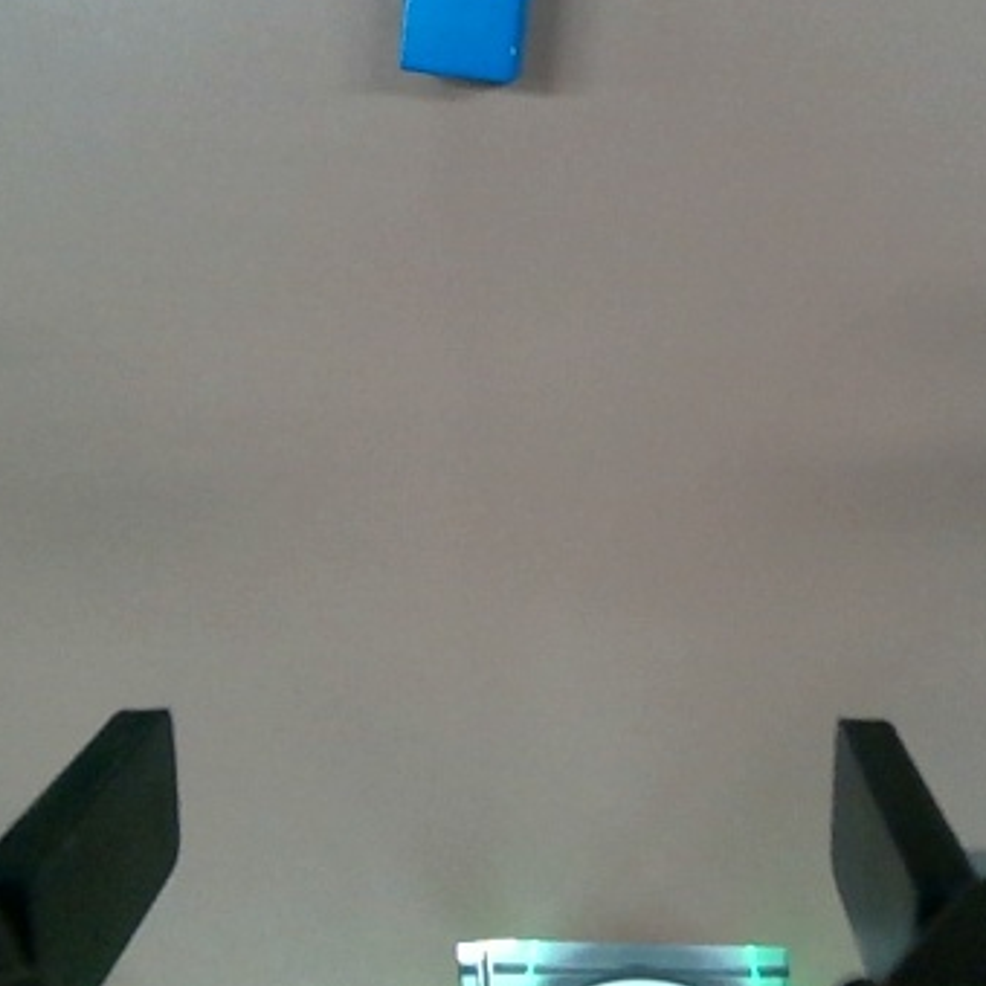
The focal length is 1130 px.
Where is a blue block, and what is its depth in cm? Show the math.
Pixel: (462, 7)
Edge pixels: (404, 12), (525, 26)
Span in pixels = sqrt((525 - 404)^2 + (26 - 12)^2) = 122 px
Physical span: about 5.3 cm
Distance = focal length * physical span / span in pixels = 1130 * 5.3 / 122 = 49.1 cm
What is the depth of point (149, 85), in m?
0.55
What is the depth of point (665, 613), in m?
0.61
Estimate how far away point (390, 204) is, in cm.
55.8
